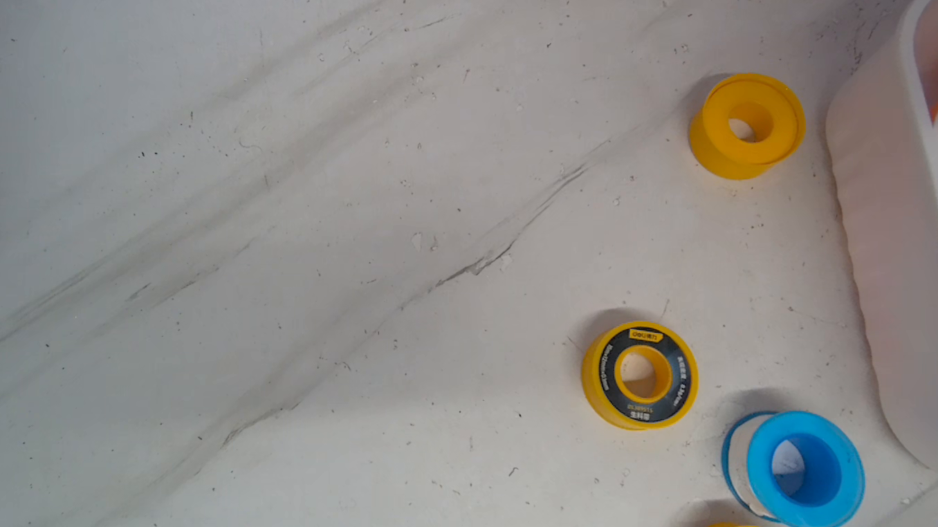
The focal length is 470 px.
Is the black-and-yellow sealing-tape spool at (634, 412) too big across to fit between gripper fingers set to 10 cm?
No
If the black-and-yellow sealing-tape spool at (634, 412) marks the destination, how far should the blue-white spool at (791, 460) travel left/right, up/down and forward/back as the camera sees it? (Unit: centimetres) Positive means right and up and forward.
-8.7, 2.6, -0.6
